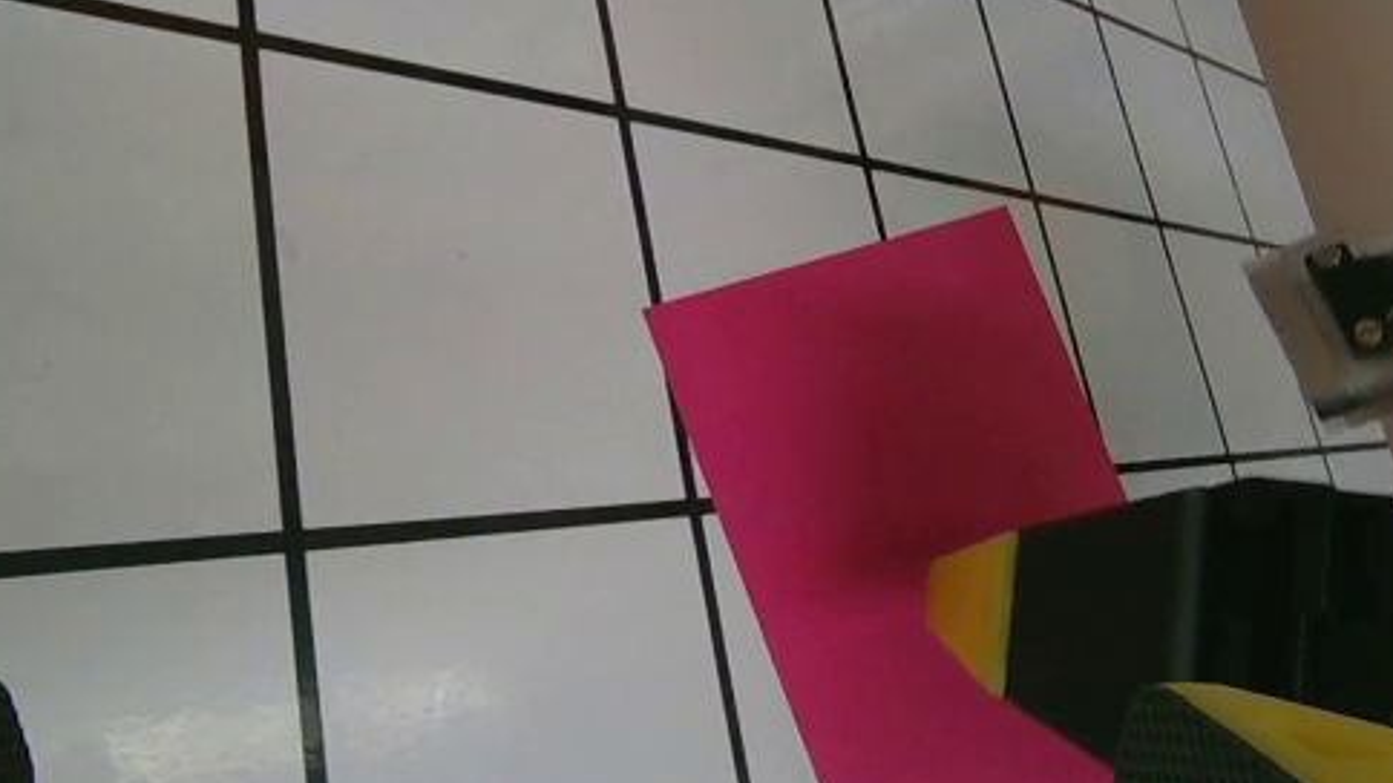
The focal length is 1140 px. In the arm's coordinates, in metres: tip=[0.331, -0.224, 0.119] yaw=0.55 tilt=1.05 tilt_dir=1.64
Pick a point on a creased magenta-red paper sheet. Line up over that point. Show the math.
Creased magenta-red paper sheet: at (885, 407)
Spot straight below the gripper: (121, 772)
Gap right in the picture ≈ 0.195 m
Gap up in the picture ≈ 0.101 m
Picture right, in the arm's axes = (cos(yaw), sin(yaw)) = (cos(0.55), sin(0.55)) = (0.853, 0.523)
Picture up, in the arm's axes = (-sin(yaw), cos(yaw)) = (-0.523, 0.853)
Move = gap right · picture right + gap up · picture up = 0.195 · (0.853, 0.523) + 0.101 · (-0.523, 0.853) = (0.114, 0.188) m
New position = tip + move = (0.331, -0.224) + (0.114, 0.188) = (0.445, -0.036) m
Length of the move = √(0.114² + 0.188²) = 0.220 m
Lined up already (within 0.02 m)? 0.220 ≥ 0.02, so no
